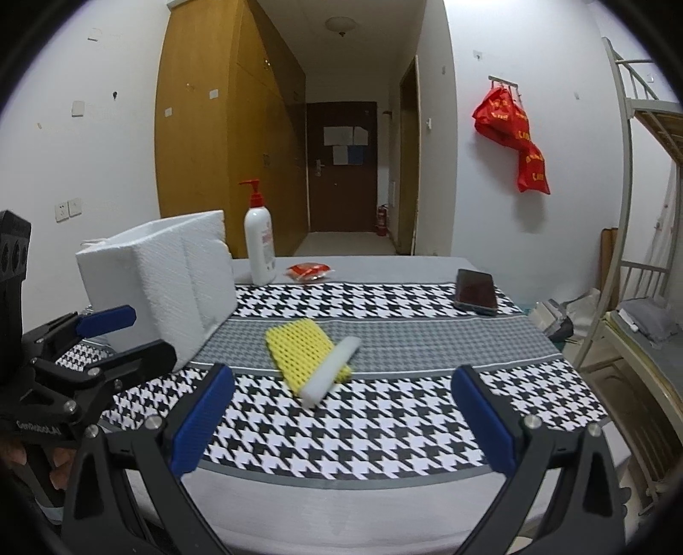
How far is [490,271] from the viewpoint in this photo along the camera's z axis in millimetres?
1377

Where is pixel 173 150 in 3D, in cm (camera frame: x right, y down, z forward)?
(-106.8, -89.6, 123.3)

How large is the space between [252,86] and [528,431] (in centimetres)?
212.2

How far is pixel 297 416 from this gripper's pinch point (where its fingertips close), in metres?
0.130

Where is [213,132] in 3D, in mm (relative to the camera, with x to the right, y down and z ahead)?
(-757, -935, 1198)

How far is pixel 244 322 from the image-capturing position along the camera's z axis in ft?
1.218

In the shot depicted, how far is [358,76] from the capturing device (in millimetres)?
2895

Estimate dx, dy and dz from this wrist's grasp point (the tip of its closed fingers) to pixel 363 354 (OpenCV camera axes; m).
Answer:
(0.025, 0.039, 0.176)

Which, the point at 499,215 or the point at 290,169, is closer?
the point at 499,215

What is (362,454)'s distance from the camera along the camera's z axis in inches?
7.26

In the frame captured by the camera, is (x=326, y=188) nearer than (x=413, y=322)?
No

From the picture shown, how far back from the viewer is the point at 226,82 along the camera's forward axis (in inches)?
41.57

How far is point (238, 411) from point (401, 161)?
2839mm

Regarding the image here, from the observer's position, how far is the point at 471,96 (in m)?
0.961

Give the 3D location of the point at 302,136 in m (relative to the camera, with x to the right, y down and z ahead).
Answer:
(-0.547, -2.140, 3.162)

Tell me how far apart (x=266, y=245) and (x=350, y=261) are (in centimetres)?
20.5

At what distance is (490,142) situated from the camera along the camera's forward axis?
3.480 feet

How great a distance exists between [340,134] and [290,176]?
130.0cm

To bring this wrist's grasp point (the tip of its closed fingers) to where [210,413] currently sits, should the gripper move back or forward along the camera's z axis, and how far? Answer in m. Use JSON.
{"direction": "back", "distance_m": 0.047}

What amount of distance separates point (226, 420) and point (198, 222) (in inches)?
9.25

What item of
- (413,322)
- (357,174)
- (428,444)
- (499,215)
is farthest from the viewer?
(357,174)

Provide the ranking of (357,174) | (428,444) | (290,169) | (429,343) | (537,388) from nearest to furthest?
1. (428,444)
2. (537,388)
3. (429,343)
4. (290,169)
5. (357,174)

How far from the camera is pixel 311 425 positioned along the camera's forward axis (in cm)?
21.3

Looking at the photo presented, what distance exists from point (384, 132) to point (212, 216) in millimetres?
3769

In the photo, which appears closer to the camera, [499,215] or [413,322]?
[413,322]

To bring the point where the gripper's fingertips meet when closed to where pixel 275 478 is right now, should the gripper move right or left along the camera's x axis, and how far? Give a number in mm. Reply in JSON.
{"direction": "left", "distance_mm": 53}

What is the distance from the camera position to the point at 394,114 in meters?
2.667
